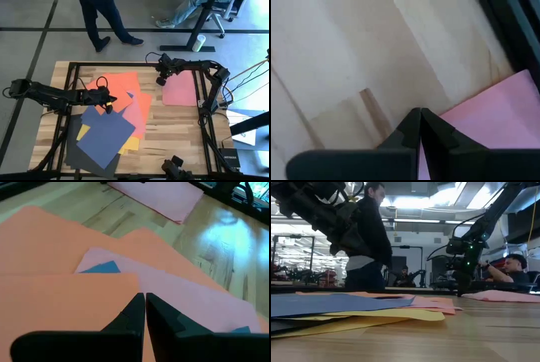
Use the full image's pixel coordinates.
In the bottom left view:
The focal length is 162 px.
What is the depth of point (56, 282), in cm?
22.4
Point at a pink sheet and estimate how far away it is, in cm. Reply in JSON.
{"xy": [200, 299], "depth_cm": 26.5}
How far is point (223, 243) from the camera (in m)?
0.380
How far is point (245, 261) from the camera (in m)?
0.358
